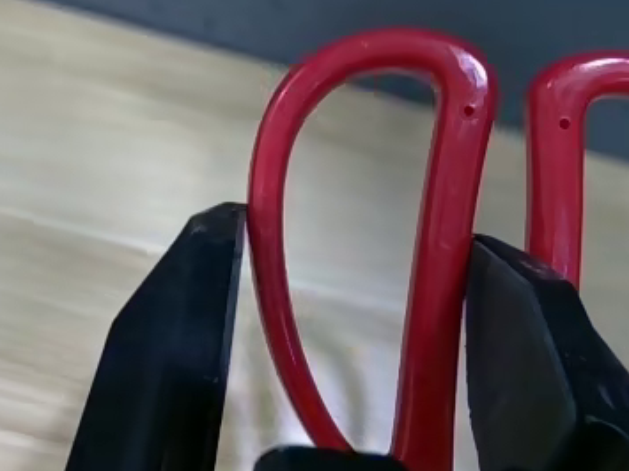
* **depth separation the point at column 121, row 409 to the point at column 394, row 135:** 214 mm
* **depth separation the point at column 139, row 332 to the point at column 491, row 294:** 26 mm
* **depth separation the point at column 114, row 401 to the point at column 559, row 149:** 44 mm
* **the point at column 114, row 401 to the point at column 139, row 332 dist:** 12 mm
* **depth reading for the point at column 413, row 176:** 283 mm
* **Distance (the point at column 394, row 135, the point at column 121, row 409):** 229 mm
